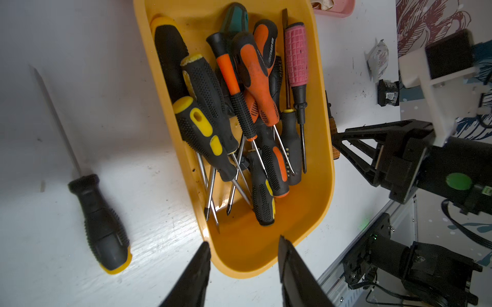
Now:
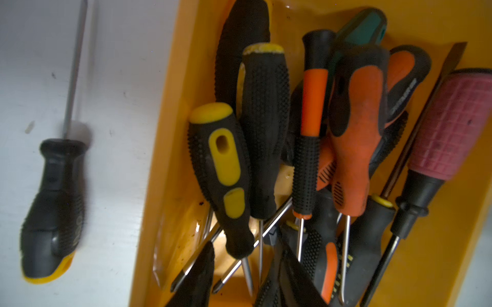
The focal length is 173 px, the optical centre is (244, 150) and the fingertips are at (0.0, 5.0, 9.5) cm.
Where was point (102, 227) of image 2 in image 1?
[136, 223]
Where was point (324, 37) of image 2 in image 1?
[217, 37]
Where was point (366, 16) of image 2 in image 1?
[233, 11]
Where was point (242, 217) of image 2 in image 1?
[223, 153]
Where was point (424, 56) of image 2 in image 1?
[271, 23]
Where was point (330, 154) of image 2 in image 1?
[251, 98]
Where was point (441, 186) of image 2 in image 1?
[306, 87]
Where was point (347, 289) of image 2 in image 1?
[293, 166]
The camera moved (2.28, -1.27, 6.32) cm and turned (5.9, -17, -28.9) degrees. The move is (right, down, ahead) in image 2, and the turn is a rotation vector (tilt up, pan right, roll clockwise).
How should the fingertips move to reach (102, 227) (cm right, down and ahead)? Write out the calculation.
Same point in image 1: (136, 223)
Lens distortion: small
Corrected for the turn = (136, 223) rotated by (-5.9, 17, 28.9) degrees = (172, 188)
Parallax in x = 172 - 102 = 70 px
Pixels from centre = 172 - 244 = -72 px
Depth = (focal length * move right - pixels from centre * move ahead) / parallax = (173 * 2.28 - (-72) * 6.32) / 70 = (394.44 - (-455.04)) / 70 = 849.48 / 70 = 12.1 cm
Right of the camera ~ -10.0 cm
Down from the camera ~ 5.1 cm
Offset = (right, down, depth) - fingertips = (-10.0, 5.1, 12.1) - (0.0, 5.0, 9.5) = (-10.0, 0.1, 2.6) cm
Would the fingertips close on that exact spot? no
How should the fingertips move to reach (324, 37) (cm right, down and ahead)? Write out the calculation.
Same point in image 1: (217, 37)
Lens distortion: small, but non-square pixels can throw off triangulation
Depth by eye ~ 8.3 cm
Right of the camera ~ 3.9 cm
Down from the camera ~ -5.1 cm
Offset = (right, down, depth) - fingertips = (3.9, -5.1, 8.3) - (0.0, 5.0, 9.5) = (3.9, -10.1, -1.2) cm
Would the fingertips close on that exact spot? no
